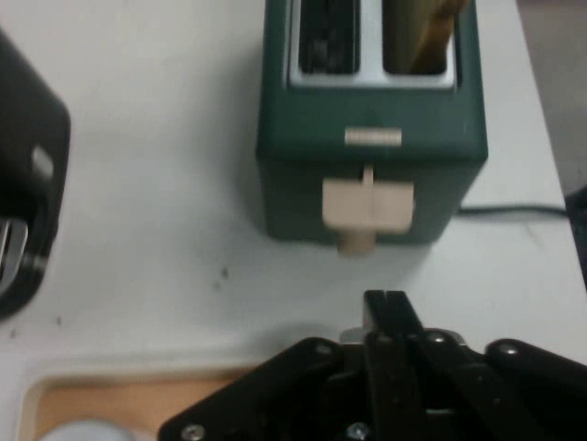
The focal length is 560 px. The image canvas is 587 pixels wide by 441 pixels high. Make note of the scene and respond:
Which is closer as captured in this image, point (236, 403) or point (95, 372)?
point (236, 403)

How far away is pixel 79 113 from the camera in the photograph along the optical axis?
0.508m

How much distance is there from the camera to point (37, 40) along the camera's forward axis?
1.763 feet

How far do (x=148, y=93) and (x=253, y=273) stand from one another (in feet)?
0.649

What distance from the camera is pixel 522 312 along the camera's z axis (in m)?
0.434

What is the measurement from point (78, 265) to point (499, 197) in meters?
0.350

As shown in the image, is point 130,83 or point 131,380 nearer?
point 131,380

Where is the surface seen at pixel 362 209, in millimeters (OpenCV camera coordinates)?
(39, -6, 314)

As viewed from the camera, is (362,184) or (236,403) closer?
(236,403)

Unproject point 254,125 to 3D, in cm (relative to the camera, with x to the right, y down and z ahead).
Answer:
(-3.5, -8.5, 49.9)

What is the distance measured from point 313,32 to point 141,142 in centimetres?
22.0

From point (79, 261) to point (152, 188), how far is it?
84 mm

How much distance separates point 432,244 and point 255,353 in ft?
0.546

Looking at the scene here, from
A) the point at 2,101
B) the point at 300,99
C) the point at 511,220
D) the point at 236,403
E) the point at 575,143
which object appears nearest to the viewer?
the point at 236,403

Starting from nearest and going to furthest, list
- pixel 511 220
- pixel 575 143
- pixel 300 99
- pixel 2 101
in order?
pixel 300 99, pixel 2 101, pixel 511 220, pixel 575 143

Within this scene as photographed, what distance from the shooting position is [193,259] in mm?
457

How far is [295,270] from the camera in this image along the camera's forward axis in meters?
0.451

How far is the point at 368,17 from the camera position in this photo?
33.0cm

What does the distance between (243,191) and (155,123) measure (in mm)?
105

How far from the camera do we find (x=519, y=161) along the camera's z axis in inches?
18.80

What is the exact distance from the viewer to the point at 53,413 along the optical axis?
41.8 centimetres

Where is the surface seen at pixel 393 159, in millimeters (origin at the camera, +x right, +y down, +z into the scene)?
(54, -33, 305)

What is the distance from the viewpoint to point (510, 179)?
0.472 meters
